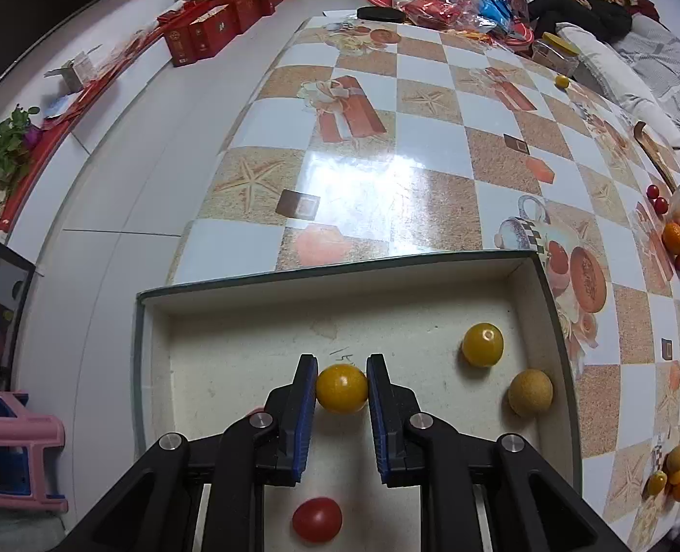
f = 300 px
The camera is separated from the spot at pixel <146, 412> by 10.6 centimetres.
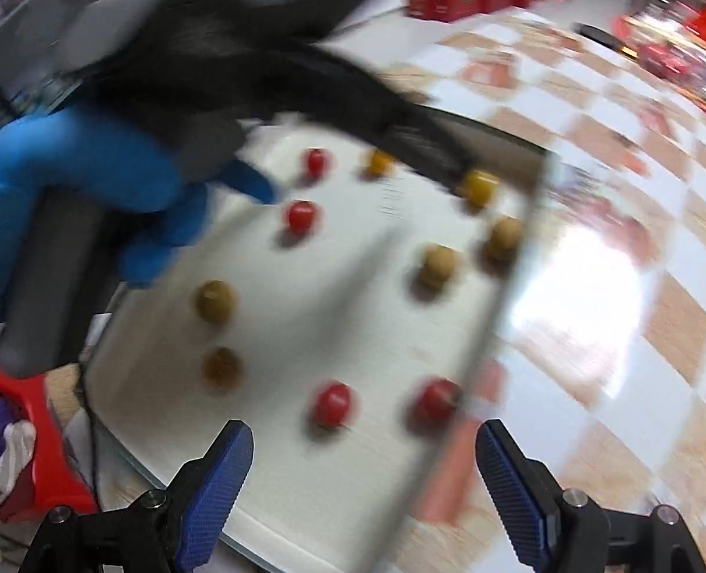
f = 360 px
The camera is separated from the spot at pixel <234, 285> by 22.1 centimetres.
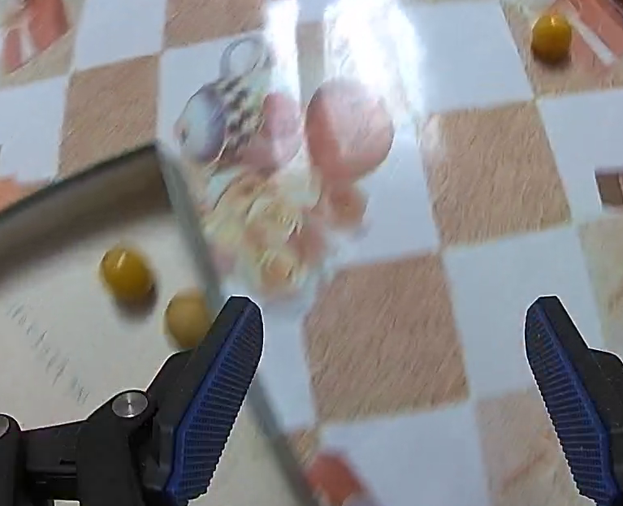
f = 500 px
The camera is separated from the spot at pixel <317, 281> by 21.7 centimetres.
